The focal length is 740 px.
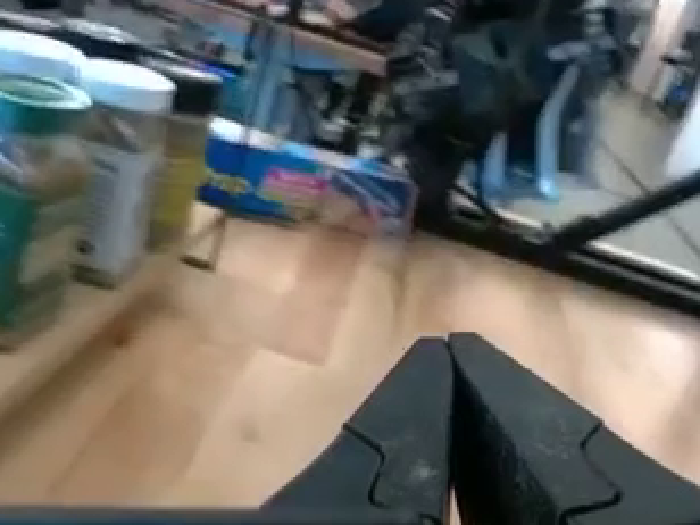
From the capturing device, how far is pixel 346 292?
21.91 inches

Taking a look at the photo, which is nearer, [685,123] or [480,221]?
[480,221]

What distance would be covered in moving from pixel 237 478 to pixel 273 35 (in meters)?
2.241

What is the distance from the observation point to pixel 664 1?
4.294 m

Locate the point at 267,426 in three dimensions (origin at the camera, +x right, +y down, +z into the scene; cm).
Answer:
(-4.1, 8.2, 37.5)

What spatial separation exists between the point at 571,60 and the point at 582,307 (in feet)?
0.806

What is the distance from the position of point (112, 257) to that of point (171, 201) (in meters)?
0.065

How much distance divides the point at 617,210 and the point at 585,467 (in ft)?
2.478

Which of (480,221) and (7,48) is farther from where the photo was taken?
(480,221)

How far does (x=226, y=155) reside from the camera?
0.658 m

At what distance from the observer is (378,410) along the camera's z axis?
0.258 ft

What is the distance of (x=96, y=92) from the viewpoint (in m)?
0.347

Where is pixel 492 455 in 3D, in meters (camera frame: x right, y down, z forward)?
(0.015, 0.020, 0.077)

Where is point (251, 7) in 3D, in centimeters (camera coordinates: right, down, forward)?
(-32.7, -84.8, 243.0)

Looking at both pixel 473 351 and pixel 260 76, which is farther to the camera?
pixel 260 76

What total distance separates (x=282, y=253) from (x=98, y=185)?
0.252 meters

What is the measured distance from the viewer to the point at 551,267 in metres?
0.785

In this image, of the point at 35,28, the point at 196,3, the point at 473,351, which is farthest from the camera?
the point at 196,3

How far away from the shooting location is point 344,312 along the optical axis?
516 mm

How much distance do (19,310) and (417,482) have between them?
28.8 centimetres

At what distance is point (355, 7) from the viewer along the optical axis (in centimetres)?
250.4

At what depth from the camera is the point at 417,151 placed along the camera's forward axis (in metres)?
0.728

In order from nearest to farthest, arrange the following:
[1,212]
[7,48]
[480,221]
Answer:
[1,212]
[7,48]
[480,221]
